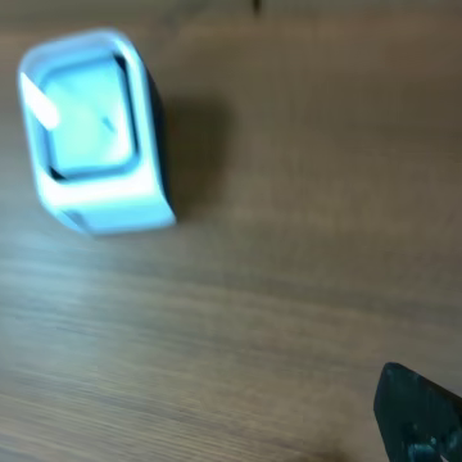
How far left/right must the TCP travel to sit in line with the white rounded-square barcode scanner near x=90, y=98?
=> 0.058 m left.
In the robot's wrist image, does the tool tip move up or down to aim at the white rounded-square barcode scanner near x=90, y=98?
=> Up, as the camera sees it.
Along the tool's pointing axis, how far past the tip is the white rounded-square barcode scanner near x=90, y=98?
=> Looks like 0.217 m.
